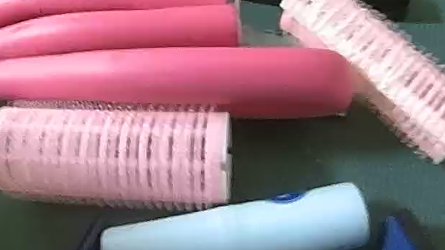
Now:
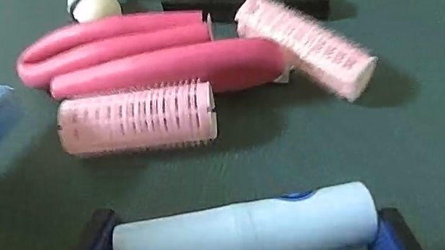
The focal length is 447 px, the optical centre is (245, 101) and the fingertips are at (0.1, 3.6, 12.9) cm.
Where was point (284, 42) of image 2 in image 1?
[354, 59]
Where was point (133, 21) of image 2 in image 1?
out of view
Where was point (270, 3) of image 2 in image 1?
out of view
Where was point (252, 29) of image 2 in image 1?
[306, 28]
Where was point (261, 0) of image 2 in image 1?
out of view
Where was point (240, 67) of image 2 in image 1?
[283, 92]
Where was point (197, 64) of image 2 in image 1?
[216, 80]
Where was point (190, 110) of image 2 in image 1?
[192, 163]
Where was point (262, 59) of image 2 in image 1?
[320, 83]
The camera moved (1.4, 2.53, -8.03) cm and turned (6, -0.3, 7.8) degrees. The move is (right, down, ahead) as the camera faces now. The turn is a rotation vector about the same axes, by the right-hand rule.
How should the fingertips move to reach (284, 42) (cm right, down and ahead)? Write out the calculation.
In image 1: (354, 59)
Lens distortion: small
Corrected for the turn = (354, 59) rotated by (-6, 0.3, -7.8) degrees = (352, 91)
Disparity in x = 352 - 284 = 68 px
Pixels from centre = 352 - 245 = 107 px
Depth = (focal length * move right - pixels from centre * move ahead) / disparity = (447 * 1.4 - 107 * (-8.03)) / 68 = (625.8 - (-859.21)) / 68 = 1485.01 / 68 = 21.8 cm
Right of the camera = (x - centre x) * depth / focal length = (284 - 245) * 21.8 / 447 = 1.9 cm
Down from the camera = (y - centre y) * depth / focal length = (42 - 101) * 21.8 / 447 = -2.9 cm
From the fingertips = (right, down, depth) - fingertips = (1.9, -2.9, 21.8) - (0.1, 3.6, 12.9) = (1.8, -6.5, 8.9) cm
Between the fingers? no
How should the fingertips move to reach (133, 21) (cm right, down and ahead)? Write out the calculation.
In image 1: out of view, so can't triangulate
Depth: about 23.0 cm
Right of the camera: about -5.9 cm
Down from the camera: about -4.3 cm
From the fingertips = (right, down, depth) - fingertips = (-5.9, -4.3, 23.0) - (0.1, 3.6, 12.9) = (-6.0, -7.9, 10.1) cm
Between the fingers? no
